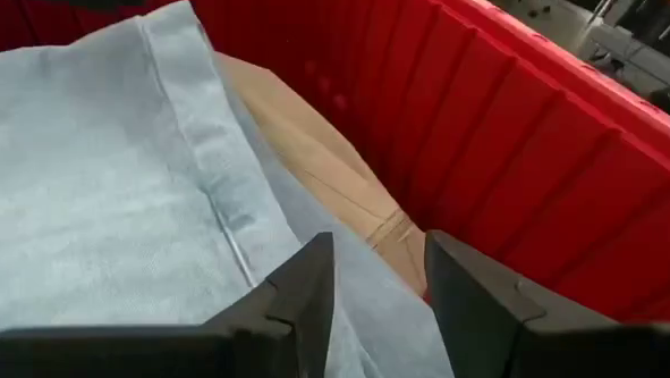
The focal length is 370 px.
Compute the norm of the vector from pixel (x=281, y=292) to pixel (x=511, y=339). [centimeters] 4.0cm
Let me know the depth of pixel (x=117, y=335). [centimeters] 3.6cm
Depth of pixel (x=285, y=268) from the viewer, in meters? 0.079m
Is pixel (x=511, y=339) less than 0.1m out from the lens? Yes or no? yes
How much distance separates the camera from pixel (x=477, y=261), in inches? 3.2in
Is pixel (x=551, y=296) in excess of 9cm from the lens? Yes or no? no
